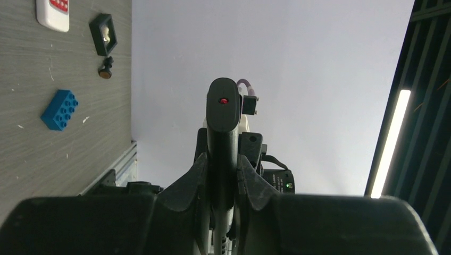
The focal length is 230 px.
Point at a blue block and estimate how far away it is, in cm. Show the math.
Position in the image: (55, 117)
Edges: (48, 128), (72, 92)
Size in the image = √((72 - 48)² + (128 - 92)²) = 43 px
True size ≈ 6.8 cm
Distance = focal length × true size / size in the image = 230 × 6.8 / 43 = 36.4 cm
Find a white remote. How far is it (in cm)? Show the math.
Position in the image: (55, 20)
Edges: (36, 16), (68, 16)
Size in the image = 68 - 36 = 32 px
True size ≈ 4.9 cm
Distance = focal length × true size / size in the image = 230 × 4.9 / 32 = 35.2 cm
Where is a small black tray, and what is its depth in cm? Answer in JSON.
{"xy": [102, 20], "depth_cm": 48.3}
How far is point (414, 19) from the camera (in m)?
2.039
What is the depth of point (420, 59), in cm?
198.3
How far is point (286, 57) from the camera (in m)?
0.780
